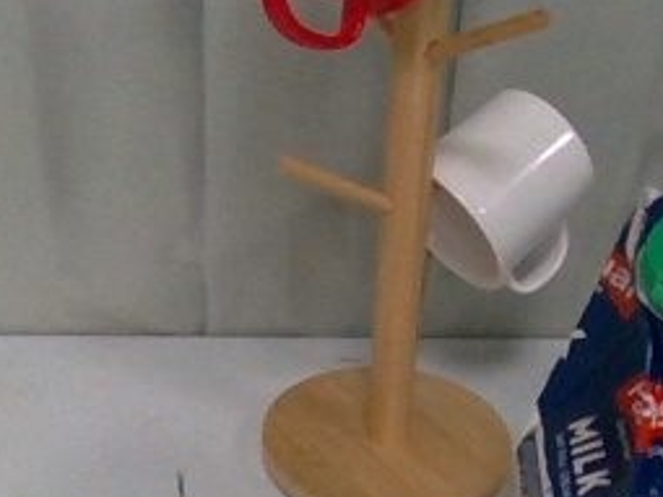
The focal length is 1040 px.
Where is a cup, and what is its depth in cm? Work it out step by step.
Location: (513, 167)
Endpoints: (473, 285), (536, 97)
Apparent size = sqrt((536 - 473)^2 + (285 - 97)^2) = 198 px
Actual size: about 9.1 cm
Depth = focal length * actual size / apparent size = 1040 * 9.1 / 198 = 47.8 cm
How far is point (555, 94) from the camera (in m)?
0.52
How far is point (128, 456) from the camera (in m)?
0.53
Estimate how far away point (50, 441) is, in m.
0.54
